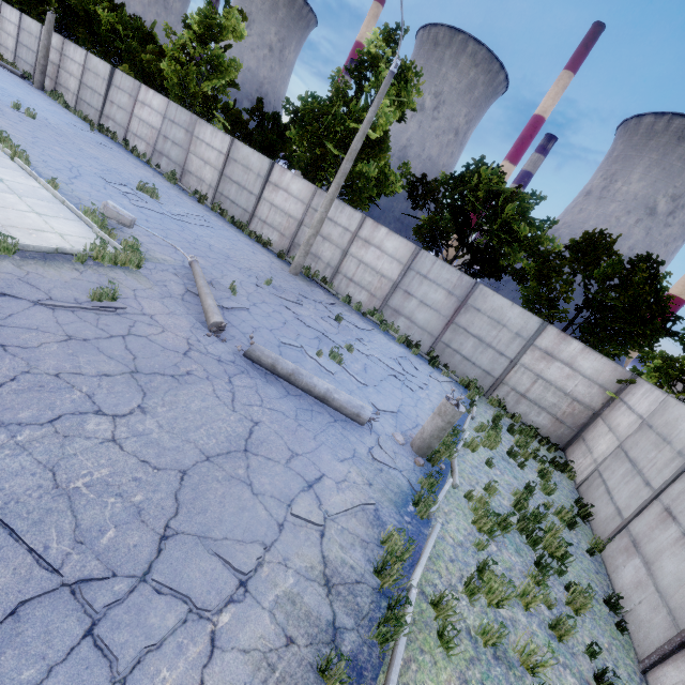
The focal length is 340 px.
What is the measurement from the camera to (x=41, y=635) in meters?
2.58

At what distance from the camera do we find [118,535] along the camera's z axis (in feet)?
11.1

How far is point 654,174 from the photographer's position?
6178 centimetres

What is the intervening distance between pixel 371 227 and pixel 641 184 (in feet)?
247

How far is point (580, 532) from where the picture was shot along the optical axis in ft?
27.2

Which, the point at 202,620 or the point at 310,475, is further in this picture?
the point at 310,475

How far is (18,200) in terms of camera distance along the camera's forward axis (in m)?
8.32

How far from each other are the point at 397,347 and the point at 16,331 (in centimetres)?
1111

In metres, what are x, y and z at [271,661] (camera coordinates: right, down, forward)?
(-0.65, 2.93, 3.14)

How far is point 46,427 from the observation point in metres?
3.94

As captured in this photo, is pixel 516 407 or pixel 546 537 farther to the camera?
pixel 516 407

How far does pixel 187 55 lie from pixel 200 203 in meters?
11.3

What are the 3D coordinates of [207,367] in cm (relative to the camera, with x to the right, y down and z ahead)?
(-254, 47, 643)

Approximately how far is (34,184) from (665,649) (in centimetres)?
1690

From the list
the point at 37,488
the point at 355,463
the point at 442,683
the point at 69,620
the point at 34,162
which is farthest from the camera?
the point at 34,162

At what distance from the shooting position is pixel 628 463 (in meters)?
8.98

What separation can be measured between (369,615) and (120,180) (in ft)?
56.4

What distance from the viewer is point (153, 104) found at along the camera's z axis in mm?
20516

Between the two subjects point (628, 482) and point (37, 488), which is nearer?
point (37, 488)

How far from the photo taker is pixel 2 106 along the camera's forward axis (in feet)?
49.3

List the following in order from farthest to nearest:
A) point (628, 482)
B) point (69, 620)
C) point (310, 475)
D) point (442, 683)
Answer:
point (628, 482), point (310, 475), point (442, 683), point (69, 620)

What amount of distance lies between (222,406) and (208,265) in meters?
6.76

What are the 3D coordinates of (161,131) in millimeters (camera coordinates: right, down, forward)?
(-10776, -12556, 20344)
